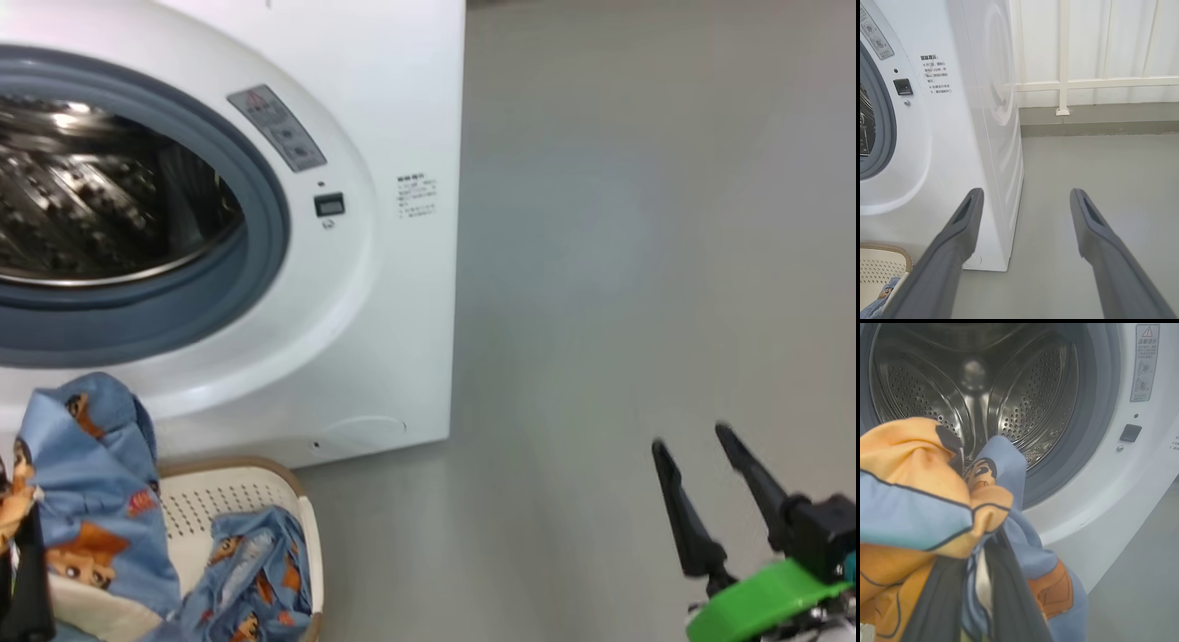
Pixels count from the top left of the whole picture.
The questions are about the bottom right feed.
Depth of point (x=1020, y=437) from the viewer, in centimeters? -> It's 68 centimeters away.
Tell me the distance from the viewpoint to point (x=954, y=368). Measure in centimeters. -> It's 53 centimeters away.
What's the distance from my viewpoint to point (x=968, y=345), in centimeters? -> It's roughly 50 centimeters from the lens.
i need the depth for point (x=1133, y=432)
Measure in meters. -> It's roughly 0.31 meters from the lens.
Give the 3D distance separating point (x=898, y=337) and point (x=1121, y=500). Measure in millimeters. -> It comes to 564 millimeters.
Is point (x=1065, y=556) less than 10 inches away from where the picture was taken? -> No.
